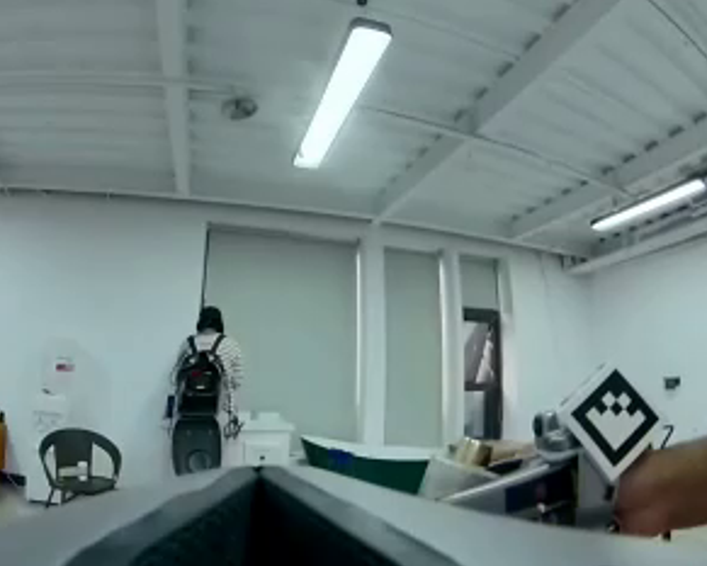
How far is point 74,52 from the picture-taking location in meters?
1.474

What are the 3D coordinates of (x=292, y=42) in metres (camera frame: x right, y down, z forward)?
(-0.262, -1.279, 1.745)

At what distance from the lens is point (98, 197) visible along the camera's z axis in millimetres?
2778

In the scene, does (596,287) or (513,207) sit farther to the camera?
(596,287)

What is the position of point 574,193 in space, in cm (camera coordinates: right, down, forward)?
(217.6, -86.0, 348.2)

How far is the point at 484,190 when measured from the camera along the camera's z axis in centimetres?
355.1

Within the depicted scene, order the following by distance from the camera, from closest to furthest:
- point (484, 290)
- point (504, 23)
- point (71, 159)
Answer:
point (504, 23) < point (71, 159) < point (484, 290)

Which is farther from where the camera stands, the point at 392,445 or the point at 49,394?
the point at 392,445

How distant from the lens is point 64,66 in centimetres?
154.4

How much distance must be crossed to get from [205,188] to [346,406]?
2.405 m

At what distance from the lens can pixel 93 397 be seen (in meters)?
2.405

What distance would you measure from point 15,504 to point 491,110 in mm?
4210

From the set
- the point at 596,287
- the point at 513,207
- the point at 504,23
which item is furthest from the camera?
the point at 596,287

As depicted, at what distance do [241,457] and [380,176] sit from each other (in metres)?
2.577

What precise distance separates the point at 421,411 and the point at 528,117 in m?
2.792

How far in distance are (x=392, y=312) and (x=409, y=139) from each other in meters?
1.746

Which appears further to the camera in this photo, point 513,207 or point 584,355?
point 584,355

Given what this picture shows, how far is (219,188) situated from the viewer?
3.019 m

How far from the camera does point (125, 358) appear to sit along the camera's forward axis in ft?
8.534

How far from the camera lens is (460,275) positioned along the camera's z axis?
14.231ft

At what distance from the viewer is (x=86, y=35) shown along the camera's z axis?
1.397 meters

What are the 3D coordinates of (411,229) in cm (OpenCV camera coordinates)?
(64.2, -58.0, 409.2)

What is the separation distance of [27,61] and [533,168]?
3.843 metres
